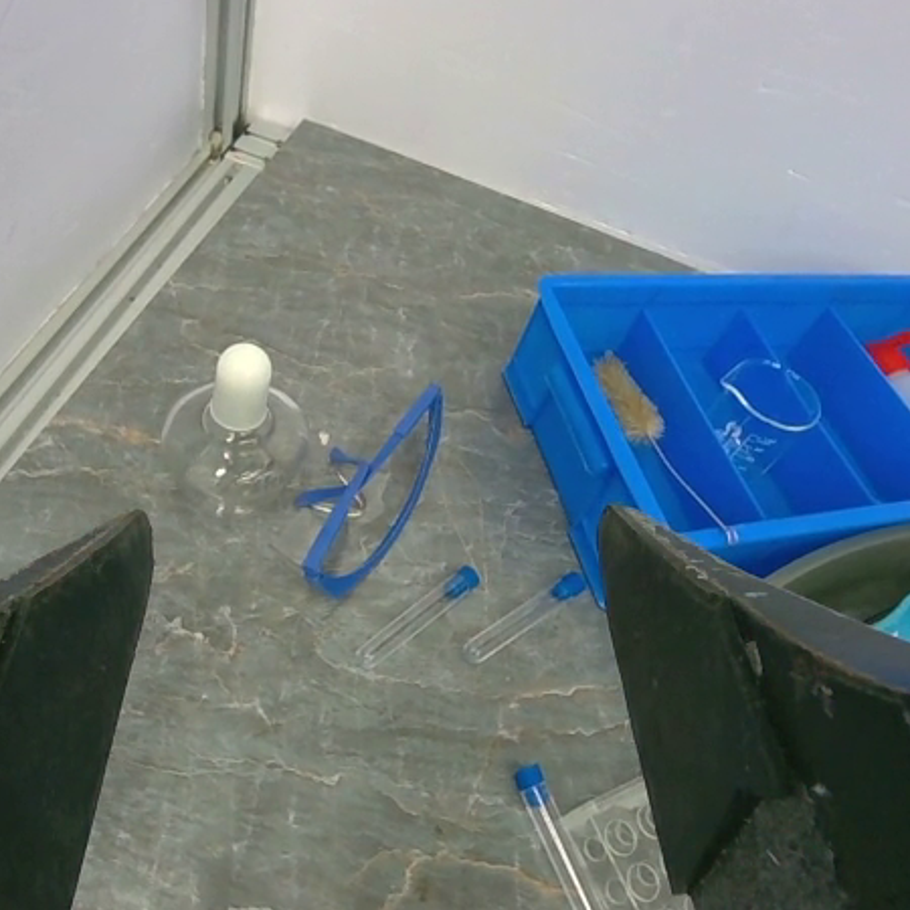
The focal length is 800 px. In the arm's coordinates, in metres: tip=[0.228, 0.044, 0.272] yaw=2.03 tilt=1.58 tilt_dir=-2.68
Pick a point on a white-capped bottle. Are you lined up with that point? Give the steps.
White-capped bottle: at (243, 429)
Spot straight below the gripper: (257, 851)
Offset right in the image ≈ -0.031 m
Offset up in the image ≈ 0.183 m
Image right, in the arm's axes = (cos(yaw), sin(yaw)) = (cos(2.03), sin(2.03)) = (-0.443, 0.896)
Image up, in the arm's axes = (-sin(yaw), cos(yaw)) = (-0.896, -0.443)
Move = offset right * image right + offset up * image up = -0.031 * (-0.443, 0.896) + 0.183 * (-0.896, -0.443) = (-0.150, -0.109) m
New position = tip + move = (0.228, 0.044) + (-0.150, -0.109) = (0.078, -0.065) m
Length of the move = sqrt((-0.150)^2 + (-0.109)^2) = 0.185 m
Lined up (within 0.02 m)? 0.185 >= 0.02, so no
